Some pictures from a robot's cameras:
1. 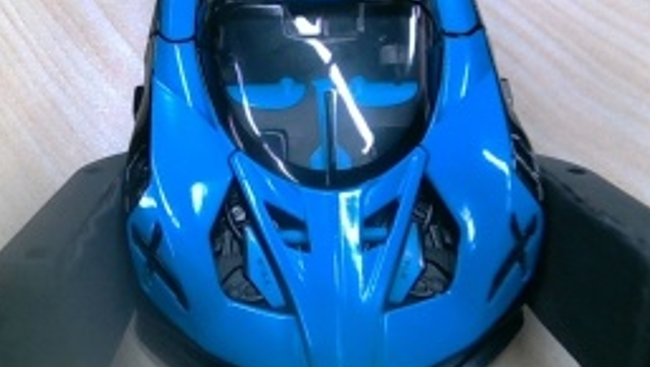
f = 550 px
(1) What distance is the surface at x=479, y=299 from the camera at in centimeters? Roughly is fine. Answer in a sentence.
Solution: Measured from the camera, the surface at x=479, y=299 is 8 centimetres away.
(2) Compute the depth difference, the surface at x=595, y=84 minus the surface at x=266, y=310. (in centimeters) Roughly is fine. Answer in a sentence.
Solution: The camera's distance to the surface at x=595, y=84 is greater than its distance to the surface at x=266, y=310 by 6 centimetres.
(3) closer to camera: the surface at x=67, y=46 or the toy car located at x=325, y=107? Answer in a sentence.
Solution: Of the surface at x=67, y=46 and the toy car located at x=325, y=107, the camera is closer to the toy car located at x=325, y=107.
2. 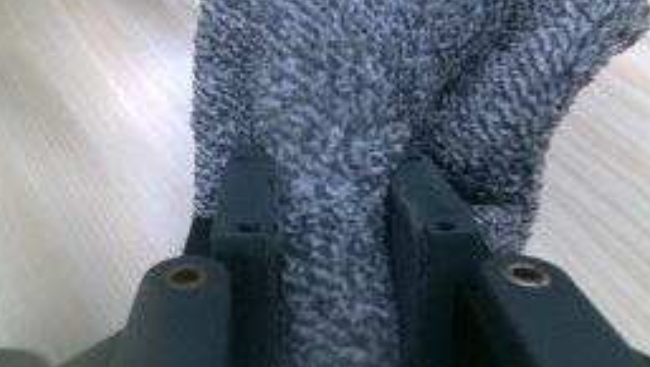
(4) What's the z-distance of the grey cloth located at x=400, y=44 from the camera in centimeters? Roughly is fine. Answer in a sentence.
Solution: By my estimate, the grey cloth located at x=400, y=44 is 9 centimetres from the camera.
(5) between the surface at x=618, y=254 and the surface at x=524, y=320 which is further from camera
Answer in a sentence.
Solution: Depth comparison of the surface at x=618, y=254 and the surface at x=524, y=320: the farther is the surface at x=618, y=254.
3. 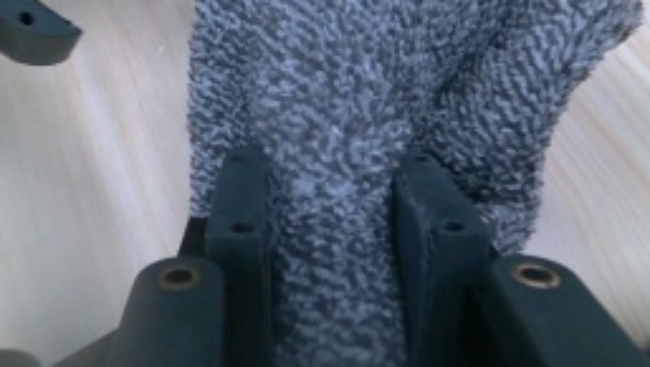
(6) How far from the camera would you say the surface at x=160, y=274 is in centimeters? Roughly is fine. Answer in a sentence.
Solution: Measured from the camera, the surface at x=160, y=274 is 7 centimetres away.
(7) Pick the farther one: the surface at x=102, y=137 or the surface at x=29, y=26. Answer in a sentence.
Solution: Between the surface at x=102, y=137 and the surface at x=29, y=26, the greater distance from the camera belongs to the surface at x=102, y=137.
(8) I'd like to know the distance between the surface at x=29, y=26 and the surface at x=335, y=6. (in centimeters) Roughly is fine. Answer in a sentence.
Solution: The real-world distance between the surface at x=29, y=26 and the surface at x=335, y=6 is approximately 7 centimetres.
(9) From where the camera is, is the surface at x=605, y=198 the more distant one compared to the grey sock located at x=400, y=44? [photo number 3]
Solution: Yes.
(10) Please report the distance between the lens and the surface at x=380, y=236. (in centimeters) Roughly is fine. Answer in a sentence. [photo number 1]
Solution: The surface at x=380, y=236 lies at roughly 8 centimetres from the camera.
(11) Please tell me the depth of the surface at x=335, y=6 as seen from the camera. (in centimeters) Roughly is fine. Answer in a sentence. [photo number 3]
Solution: The range from the camera to the surface at x=335, y=6 is 10 centimetres.
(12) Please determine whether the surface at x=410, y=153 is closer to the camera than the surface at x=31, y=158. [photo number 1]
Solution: Yes.
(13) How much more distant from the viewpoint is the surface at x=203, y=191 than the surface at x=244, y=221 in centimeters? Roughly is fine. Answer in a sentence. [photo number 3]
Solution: Relative to the surface at x=244, y=221, the surface at x=203, y=191 is further back by 4 centimetres.
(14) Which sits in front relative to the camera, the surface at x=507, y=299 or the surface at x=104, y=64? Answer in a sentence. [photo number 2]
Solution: Between the surface at x=507, y=299 and the surface at x=104, y=64, the one that comes first in depth is the surface at x=507, y=299.
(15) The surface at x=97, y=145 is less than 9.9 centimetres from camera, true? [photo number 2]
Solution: No.
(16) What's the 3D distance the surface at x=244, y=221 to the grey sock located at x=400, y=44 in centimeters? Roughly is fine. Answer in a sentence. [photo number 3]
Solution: The straight-line distance between the surface at x=244, y=221 and the grey sock located at x=400, y=44 is 4 centimetres.
